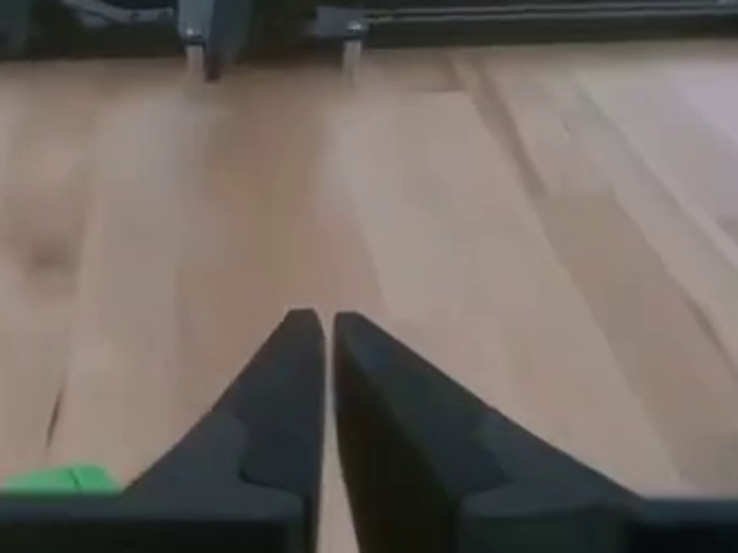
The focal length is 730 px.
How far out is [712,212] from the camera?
0.421m

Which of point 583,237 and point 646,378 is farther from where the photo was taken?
point 583,237

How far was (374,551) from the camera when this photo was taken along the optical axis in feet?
0.280

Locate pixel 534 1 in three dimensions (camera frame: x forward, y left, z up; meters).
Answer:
(0.555, -0.120, 0.204)

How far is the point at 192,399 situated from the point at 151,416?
0.71 inches

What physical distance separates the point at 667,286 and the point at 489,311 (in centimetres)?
9.1

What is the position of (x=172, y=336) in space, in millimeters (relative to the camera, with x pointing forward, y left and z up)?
(317, 88, -27)

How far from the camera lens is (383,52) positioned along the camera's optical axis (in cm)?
51.0

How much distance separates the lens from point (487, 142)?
0.444 metres

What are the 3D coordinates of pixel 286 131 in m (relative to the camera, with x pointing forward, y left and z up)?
(0.433, 0.050, 0.087)

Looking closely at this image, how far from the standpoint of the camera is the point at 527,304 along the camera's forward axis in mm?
357

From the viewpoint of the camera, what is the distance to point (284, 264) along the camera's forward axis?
0.357m

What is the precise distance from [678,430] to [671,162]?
0.189 metres

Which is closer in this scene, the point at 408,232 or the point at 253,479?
the point at 253,479

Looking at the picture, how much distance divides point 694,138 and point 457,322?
0.224m

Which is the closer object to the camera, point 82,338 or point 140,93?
point 82,338

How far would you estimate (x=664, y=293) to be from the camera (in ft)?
1.222

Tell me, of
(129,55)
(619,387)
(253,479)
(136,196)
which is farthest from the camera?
(129,55)

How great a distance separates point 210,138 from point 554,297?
20.9 cm

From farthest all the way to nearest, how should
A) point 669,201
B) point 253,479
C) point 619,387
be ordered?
1. point 669,201
2. point 619,387
3. point 253,479

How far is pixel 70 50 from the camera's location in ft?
1.518

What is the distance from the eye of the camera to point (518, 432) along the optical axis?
0.245ft

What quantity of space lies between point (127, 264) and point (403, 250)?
13.7 cm
